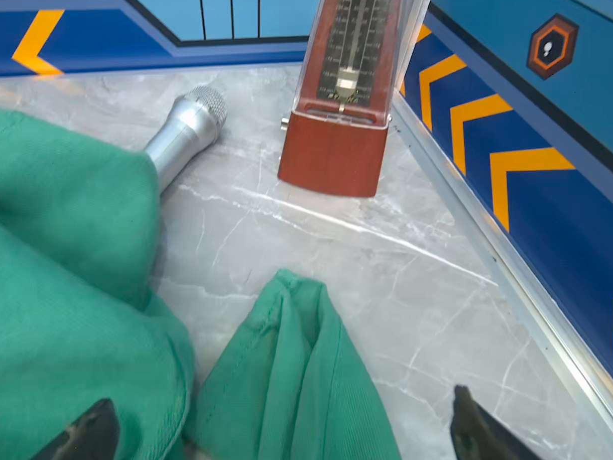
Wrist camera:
How far are the pincers' tips from the upright red-brown metronome at (334, 153)? around 22.4 cm
Along the tool's pointing axis, how far past the tip is the silver microphone at (186, 130)? around 24.6 cm
To get the tool pointing straight at the silver microphone at (186, 130), which way do I go and by how much? left 9.2 cm, up 2.1 cm
